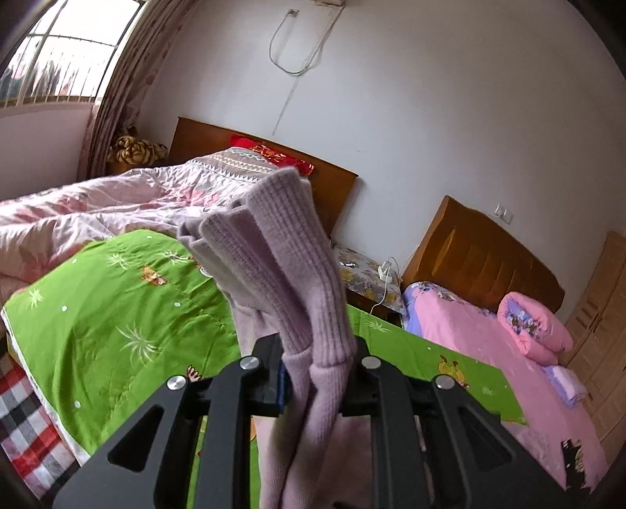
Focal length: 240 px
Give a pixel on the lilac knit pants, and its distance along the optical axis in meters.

(282, 274), 0.08 m

